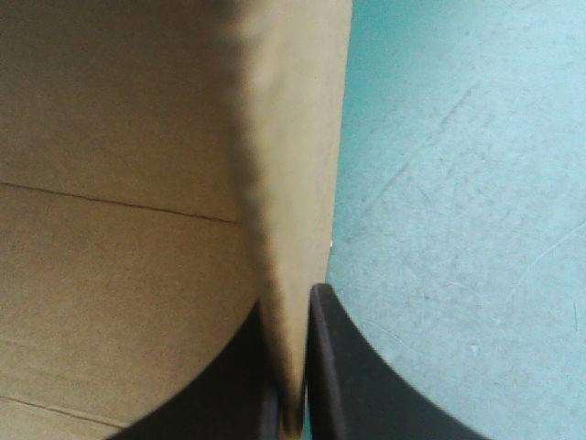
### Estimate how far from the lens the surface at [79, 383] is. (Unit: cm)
20.9 centimetres

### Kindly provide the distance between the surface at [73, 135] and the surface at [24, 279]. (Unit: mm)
72 millimetres

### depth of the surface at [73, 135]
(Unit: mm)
203 millimetres

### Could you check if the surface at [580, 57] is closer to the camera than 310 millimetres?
Yes

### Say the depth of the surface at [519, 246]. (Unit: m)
0.213 metres

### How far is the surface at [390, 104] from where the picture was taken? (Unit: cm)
24.5 centimetres

